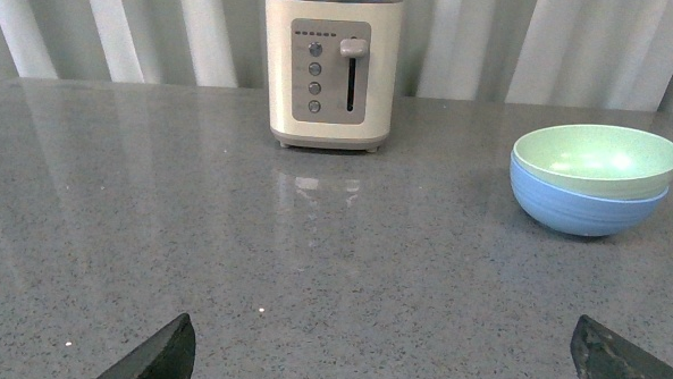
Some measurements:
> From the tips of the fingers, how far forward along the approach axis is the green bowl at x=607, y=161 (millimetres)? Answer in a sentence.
In the pointing direction, the distance still to close between the jaws and the green bowl at x=607, y=161 is 348 mm.
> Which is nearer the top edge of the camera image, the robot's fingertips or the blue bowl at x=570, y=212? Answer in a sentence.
The blue bowl at x=570, y=212 is closer to the top edge than the robot's fingertips.
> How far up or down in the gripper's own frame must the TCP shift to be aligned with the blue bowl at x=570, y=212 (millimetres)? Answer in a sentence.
In the gripper's frame, the vertical correction needed to align with the blue bowl at x=570, y=212 is 103 mm down.
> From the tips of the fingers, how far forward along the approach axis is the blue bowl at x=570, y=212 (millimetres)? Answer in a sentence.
In the pointing direction, the distance still to close between the jaws and the blue bowl at x=570, y=212 is 260 mm.
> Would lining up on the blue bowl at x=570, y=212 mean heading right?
Yes.
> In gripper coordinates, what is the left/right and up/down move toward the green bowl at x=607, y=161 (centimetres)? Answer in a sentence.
In the end effector's frame, pointing the fingers straight at the green bowl at x=607, y=161 calls for a shift of 26 cm to the right and 9 cm down.
